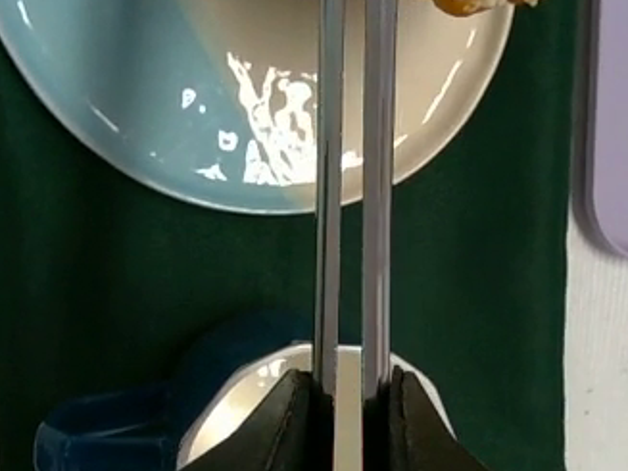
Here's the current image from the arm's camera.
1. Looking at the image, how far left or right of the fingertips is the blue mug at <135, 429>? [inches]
Left: 2.7 in
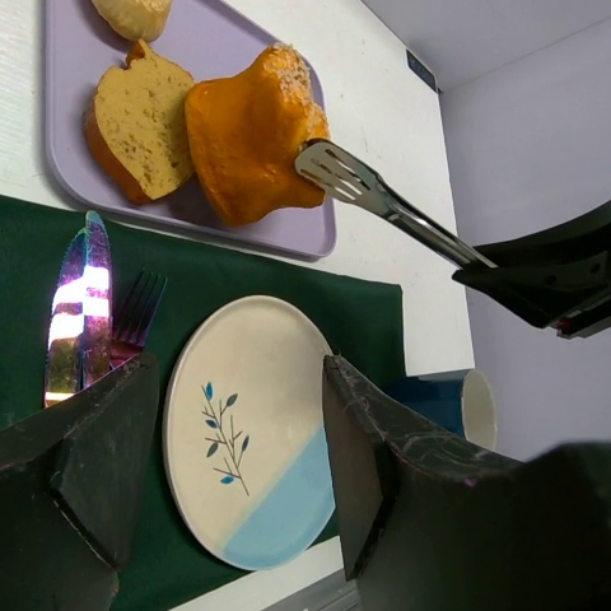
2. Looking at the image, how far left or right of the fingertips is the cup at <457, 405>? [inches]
Right: 7.1 in
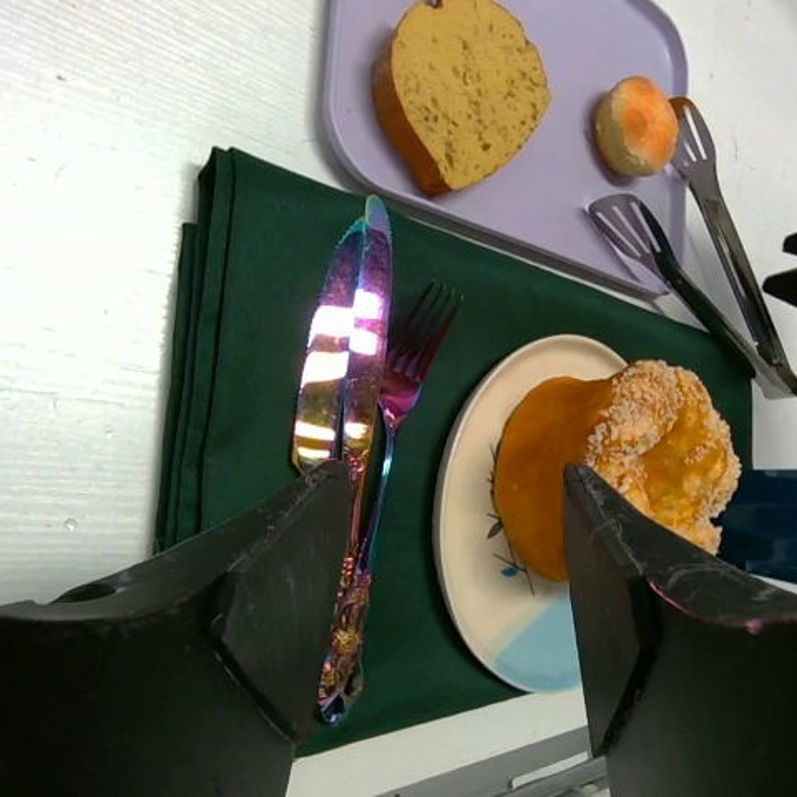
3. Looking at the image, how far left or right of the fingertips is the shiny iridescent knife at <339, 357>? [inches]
Left: 2.3 in
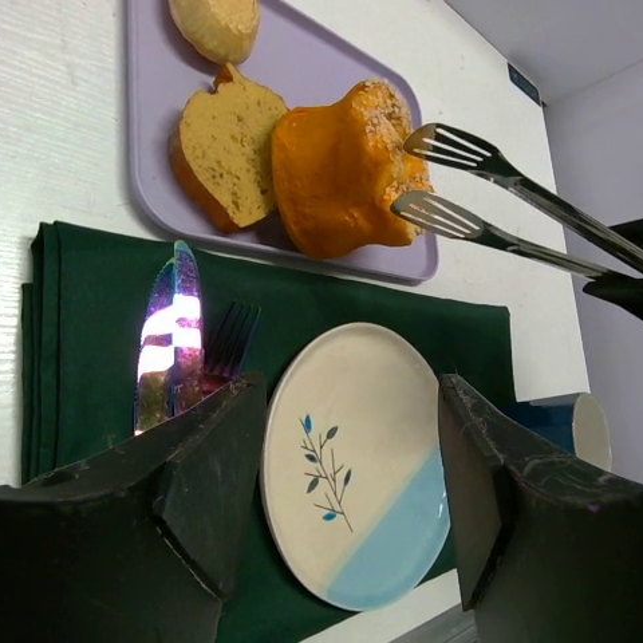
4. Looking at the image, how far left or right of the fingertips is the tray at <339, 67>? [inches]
Left: 1.0 in
